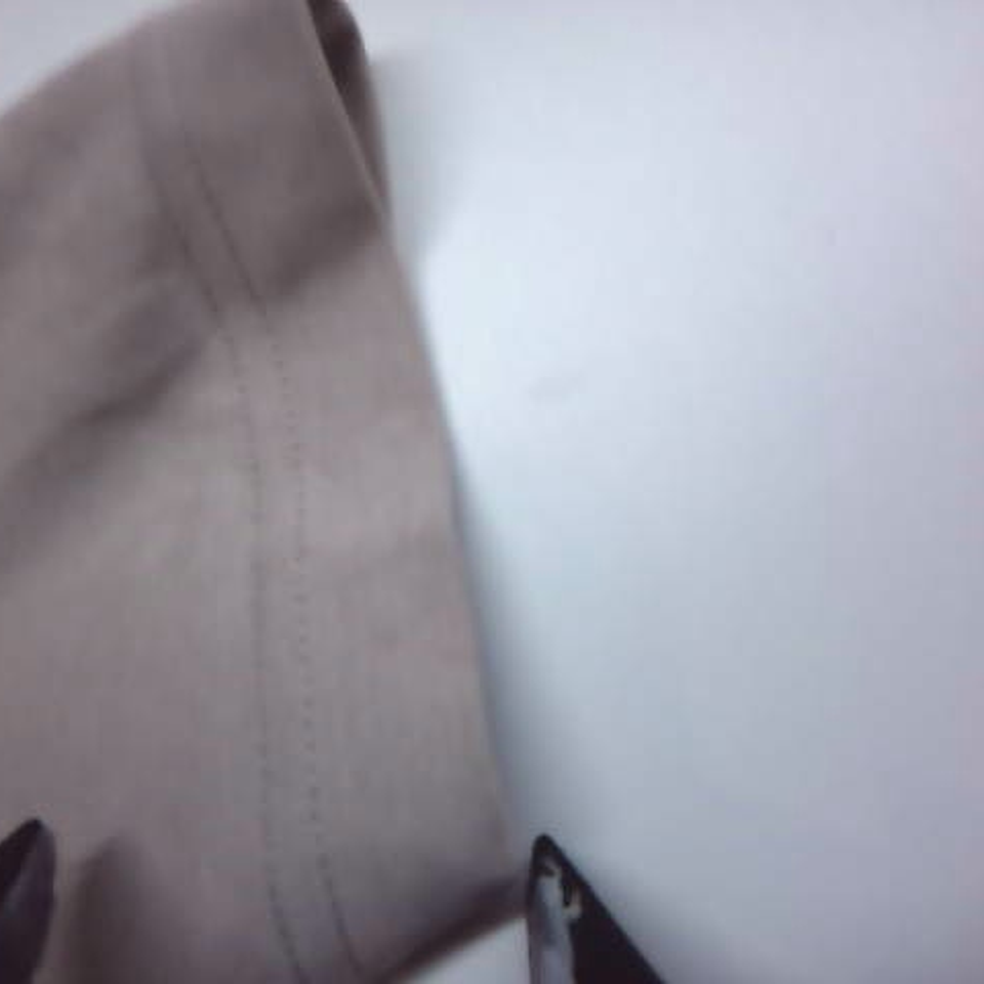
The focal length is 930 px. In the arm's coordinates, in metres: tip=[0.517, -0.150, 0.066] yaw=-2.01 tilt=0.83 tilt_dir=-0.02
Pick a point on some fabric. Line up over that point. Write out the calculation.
Fabric: at (85, 552)
Spot straight below the gripper: (356, 829)
Offset right in the picture: about -0.045 m
Offset up in the picture: about 0.034 m
Picture right, in the arm's axes = (cos(yaw), sin(yaw)) = (cos(-2.01), sin(-2.01)) = (-0.425, -0.905)
Picture up, in the arm's axes = (-sin(yaw), cos(yaw)) = (0.905, -0.425)
Move = offset right * picture right + offset up * picture up = -0.045 * (-0.425, -0.905) + 0.034 * (0.905, -0.425) = (0.050, 0.026) m
New position = tip + move = (0.517, -0.150) + (0.050, 0.026) = (0.567, -0.124) m
Distance to move = sqrt(0.050^2 + 0.026^2) = 0.056 m
Lined up to begin with (within 0.02 m)? 0.056 >= 0.02, so no
